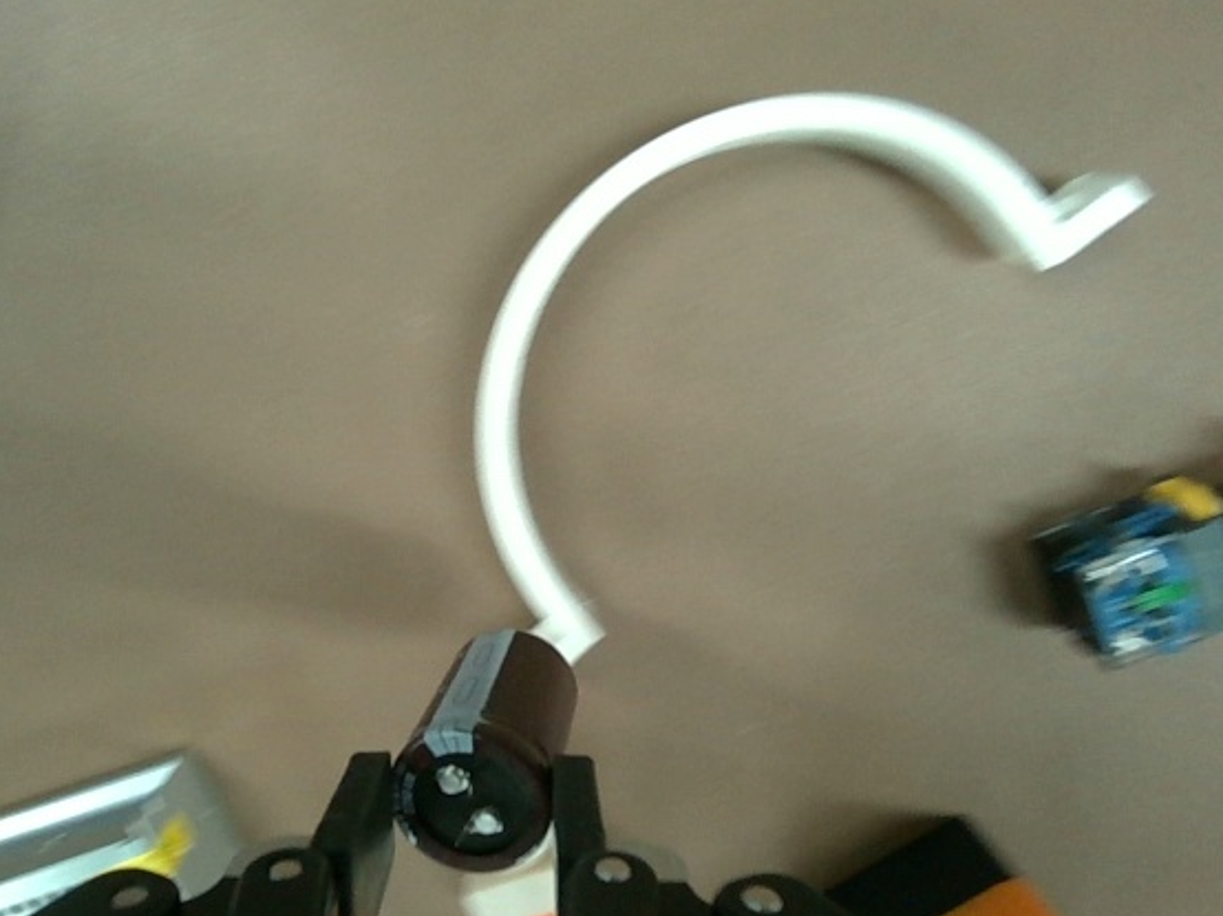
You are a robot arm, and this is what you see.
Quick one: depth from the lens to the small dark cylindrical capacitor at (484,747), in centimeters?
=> 14.4 centimeters
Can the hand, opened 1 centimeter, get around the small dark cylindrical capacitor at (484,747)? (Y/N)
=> N
